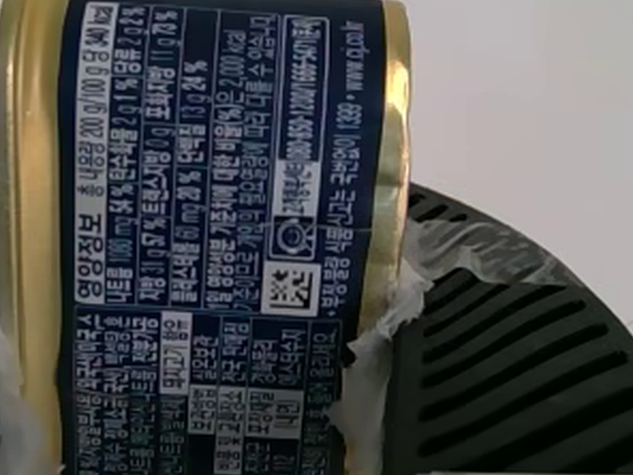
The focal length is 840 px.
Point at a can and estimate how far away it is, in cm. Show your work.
Position in the image: (202, 138)
Endpoints: (1, 284), (392, 284)
Size in pixels = 392 − 1 = 391 px
Real size ≈ 4.7 cm
Distance = focal length × real size ÷ size in pixels = 840 × 4.7 ÷ 391 = 10.1 cm
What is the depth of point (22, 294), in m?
0.10
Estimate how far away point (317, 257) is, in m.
0.10
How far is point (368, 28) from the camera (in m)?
0.10
